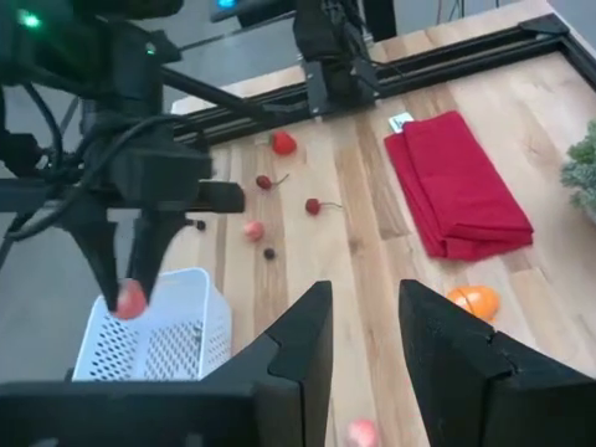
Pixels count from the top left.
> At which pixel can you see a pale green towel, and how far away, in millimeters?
No pale green towel in view, so I can't say.
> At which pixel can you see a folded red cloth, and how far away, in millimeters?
(x=457, y=185), 535 mm
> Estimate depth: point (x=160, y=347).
529 mm.
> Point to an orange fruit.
(x=474, y=302)
